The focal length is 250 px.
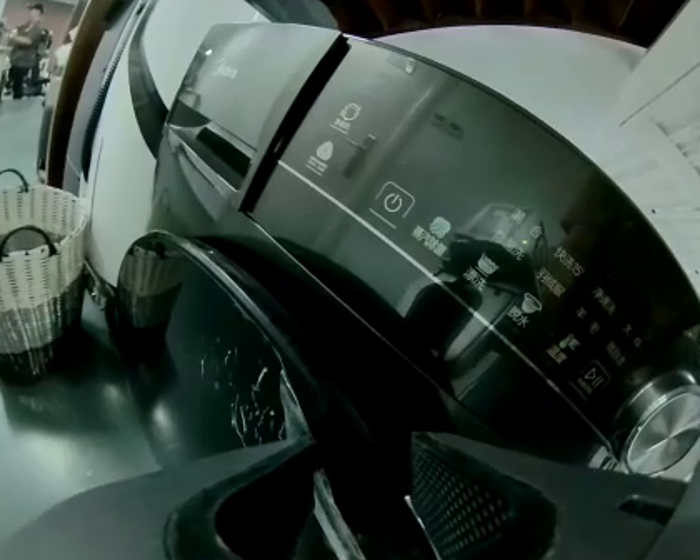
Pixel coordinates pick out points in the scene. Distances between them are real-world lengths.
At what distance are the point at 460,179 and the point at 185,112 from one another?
0.26 meters

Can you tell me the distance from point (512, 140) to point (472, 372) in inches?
4.52

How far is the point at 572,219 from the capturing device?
0.09m

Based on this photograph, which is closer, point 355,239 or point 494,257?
point 494,257

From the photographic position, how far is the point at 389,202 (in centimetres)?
12.5

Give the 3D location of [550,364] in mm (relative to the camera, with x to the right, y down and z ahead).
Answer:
(98, 38, 97)

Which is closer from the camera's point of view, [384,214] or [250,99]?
[384,214]

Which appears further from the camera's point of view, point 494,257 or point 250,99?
point 250,99

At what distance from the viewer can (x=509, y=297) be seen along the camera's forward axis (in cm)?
10.5

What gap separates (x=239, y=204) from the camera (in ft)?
0.54

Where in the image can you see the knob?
[665, 419]

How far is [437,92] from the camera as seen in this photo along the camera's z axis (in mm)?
111

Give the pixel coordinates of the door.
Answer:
[217, 362]

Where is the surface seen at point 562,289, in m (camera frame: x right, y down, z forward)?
(0.096, 0.001, 0.094)

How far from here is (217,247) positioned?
18.8 cm

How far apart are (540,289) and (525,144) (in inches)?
2.66

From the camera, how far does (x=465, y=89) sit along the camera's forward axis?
0.343ft

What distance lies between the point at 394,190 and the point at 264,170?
0.09 meters

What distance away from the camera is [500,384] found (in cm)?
10.9
